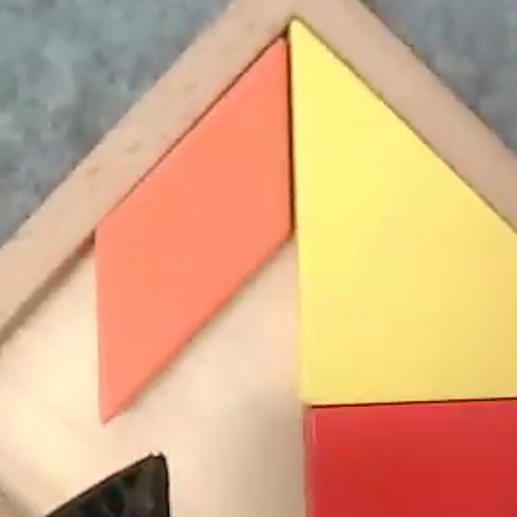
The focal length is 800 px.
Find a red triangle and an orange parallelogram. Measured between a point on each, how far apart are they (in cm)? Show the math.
Red triangle: at (426, 501), depth ~ 15.0 cm
Orange parallelogram: at (186, 234), depth ~ 14.9 cm
Offset in the image plane ~ 6.7 cm
Depth offset = 15.0 - 14.9 = 0.1 cm
Total distance = sqrt(offset in the image plane**2 + depth offset**2) = sqrt(6.7**2 + 0.1**2) = 6.7 cm
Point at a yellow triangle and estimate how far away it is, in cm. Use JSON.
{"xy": [426, 270], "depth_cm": 15.0}
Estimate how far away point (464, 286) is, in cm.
15.0
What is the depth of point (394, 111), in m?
0.151
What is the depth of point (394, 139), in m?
0.149
